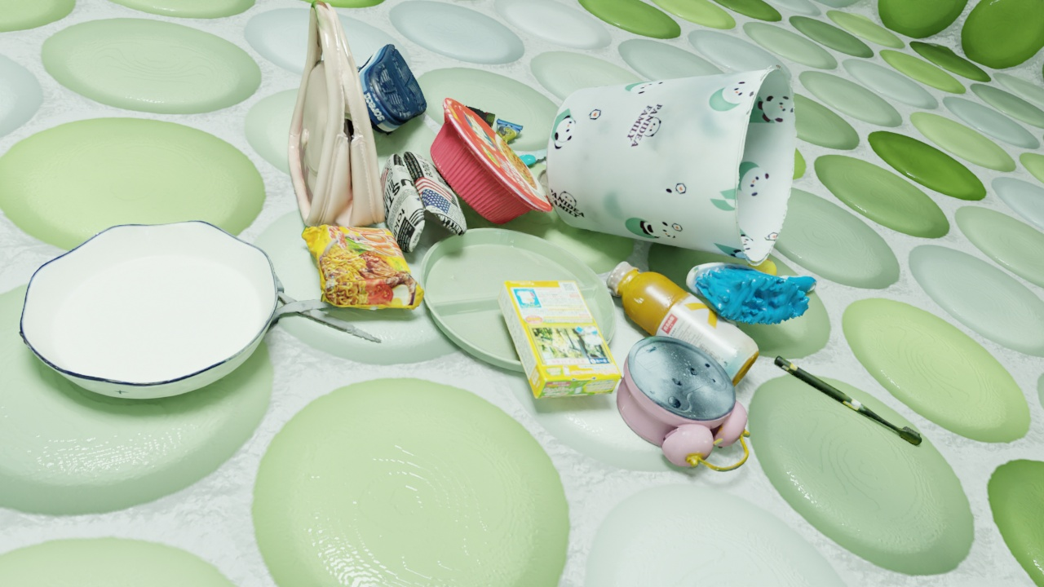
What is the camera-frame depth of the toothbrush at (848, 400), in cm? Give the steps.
Edges: (774, 358), (921, 441)
Physical span parallel to the image plane: about 20.1 cm
Apparent span = sqrt((921 - 774)^2 + (441 - 358)^2) = 169 px
Focal length: about 750 px
Depth = focal length * physical span / apparent span = 750 * 20.1 / 169 = 89.2 cm
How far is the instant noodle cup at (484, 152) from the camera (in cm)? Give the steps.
Edges: (444, 99), (551, 211)
Physical span parallel to the image plane: about 19.5 cm
Apparent span = sqrt((551 - 444)^2 + (211 - 99)^2) = 155 px
Depth = focal length * physical span / apparent span = 750 * 19.5 / 155 = 94.4 cm
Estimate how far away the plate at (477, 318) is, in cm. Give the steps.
Edges: (423, 300), (613, 300)
Physical span parallel to the image plane: about 21.4 cm
Apparent span = 613 - 423 = 190 px
Depth = focal length * physical span / apparent span = 750 * 21.4 / 190 = 84.5 cm
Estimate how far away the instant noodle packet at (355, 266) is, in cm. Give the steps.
Edges: (303, 230), (422, 300)
Physical span parallel to the image plane: about 14.6 cm
Apparent span = sqrt((422 - 303)^2 + (300 - 230)^2) = 138 px
Depth = focal length * physical span / apparent span = 750 * 14.6 / 138 = 79.3 cm
